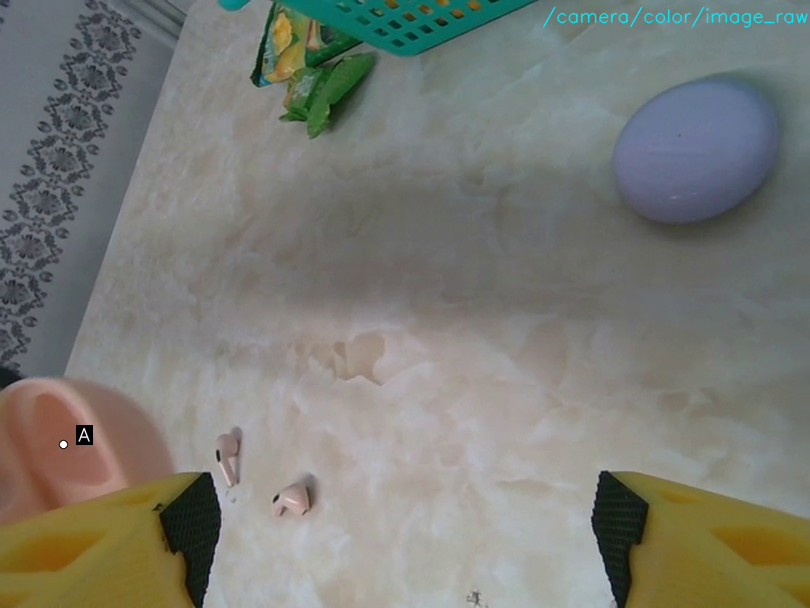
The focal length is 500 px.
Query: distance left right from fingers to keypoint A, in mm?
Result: left: 61
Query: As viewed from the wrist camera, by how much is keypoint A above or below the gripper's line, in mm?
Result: up: 13
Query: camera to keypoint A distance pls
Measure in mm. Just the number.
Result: 88
